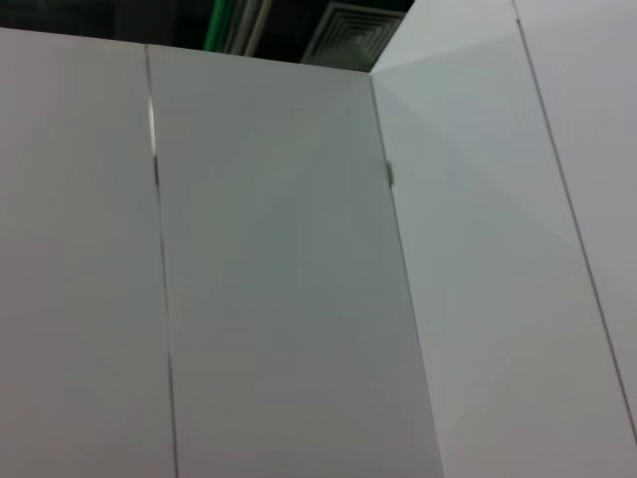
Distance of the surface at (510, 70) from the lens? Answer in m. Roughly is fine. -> 0.77 meters.
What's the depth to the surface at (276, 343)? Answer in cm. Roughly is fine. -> 89 centimeters.
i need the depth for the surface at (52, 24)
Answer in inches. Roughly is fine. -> 129 inches.
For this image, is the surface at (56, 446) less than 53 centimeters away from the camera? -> No.
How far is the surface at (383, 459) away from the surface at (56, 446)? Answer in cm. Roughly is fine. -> 45 centimeters.
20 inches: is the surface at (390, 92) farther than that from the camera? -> Yes.
